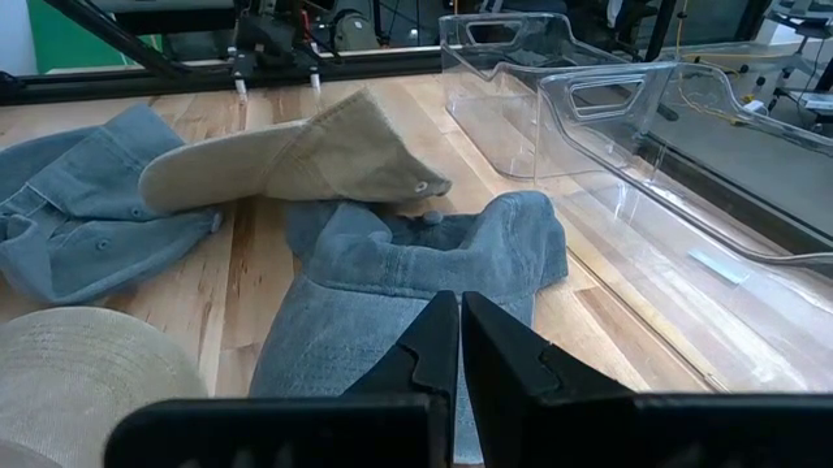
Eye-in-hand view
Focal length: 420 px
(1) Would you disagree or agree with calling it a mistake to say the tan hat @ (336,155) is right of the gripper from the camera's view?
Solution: Agree
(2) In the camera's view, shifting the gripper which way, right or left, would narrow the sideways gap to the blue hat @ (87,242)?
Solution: Left
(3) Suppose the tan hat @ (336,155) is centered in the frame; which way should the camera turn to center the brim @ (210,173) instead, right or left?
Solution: Left
